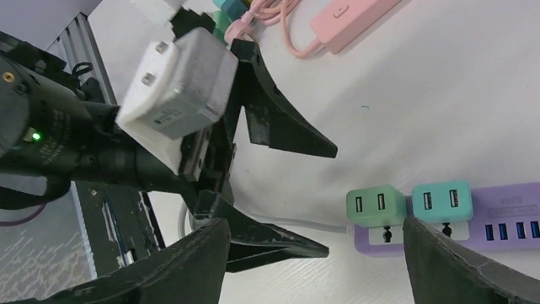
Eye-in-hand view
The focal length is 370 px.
To grab the teal plug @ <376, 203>, should the operator jog the gripper to the left or right, as seen in the camera image?
right
Would it be false to say the purple power strip @ <512, 224> is to the right of the pink power strip @ <366, 1> from the camera's view?
no
A mislabeled point sits on the purple power strip @ <512, 224> although it was supposed to mark the teal plug. Is the mistake an offset to the right or left?
right
Measuring the gap starting at the pink power strip @ <366, 1> and ending at the gripper, which direction would the ruler point, from the camera's view, left or right?
left
